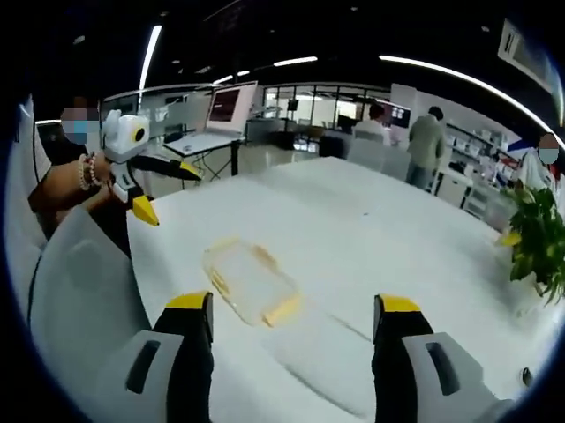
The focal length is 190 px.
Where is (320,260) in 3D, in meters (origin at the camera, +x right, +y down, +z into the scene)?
(0.060, 0.092, 0.361)

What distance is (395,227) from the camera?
49.1 centimetres

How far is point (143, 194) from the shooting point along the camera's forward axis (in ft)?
0.679

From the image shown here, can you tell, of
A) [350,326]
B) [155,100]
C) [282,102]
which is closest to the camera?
[350,326]

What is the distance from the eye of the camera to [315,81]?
469.3cm

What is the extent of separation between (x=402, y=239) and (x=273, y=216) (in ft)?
1.177

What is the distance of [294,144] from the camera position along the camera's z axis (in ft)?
16.574

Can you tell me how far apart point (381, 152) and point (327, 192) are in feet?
3.198

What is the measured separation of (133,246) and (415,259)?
67.8 centimetres

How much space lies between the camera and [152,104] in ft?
11.857

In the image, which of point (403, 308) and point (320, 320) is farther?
point (320, 320)

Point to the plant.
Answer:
(538, 238)

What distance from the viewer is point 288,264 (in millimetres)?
343

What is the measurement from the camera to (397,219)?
1.767 feet

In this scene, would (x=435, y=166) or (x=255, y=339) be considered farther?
(x=435, y=166)

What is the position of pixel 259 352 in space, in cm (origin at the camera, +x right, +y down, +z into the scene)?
(-3.9, 18.2, 19.5)

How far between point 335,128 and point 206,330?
214.29 inches

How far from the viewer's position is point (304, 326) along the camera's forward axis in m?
0.235
